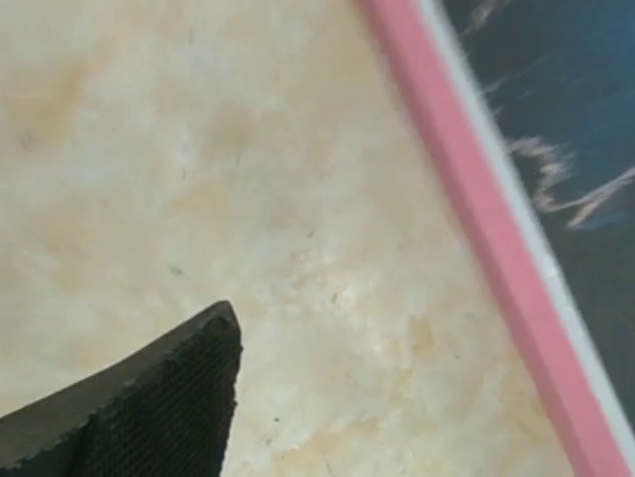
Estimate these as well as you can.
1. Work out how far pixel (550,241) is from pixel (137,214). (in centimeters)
Straight line: 22.0 cm.
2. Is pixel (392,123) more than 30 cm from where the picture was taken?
yes
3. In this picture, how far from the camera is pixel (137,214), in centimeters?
That's 36.2 cm.
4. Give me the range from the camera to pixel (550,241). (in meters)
I'd say 0.422 m.
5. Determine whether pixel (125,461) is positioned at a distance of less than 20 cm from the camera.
yes
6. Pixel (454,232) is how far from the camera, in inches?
About 16.0 in from the camera.
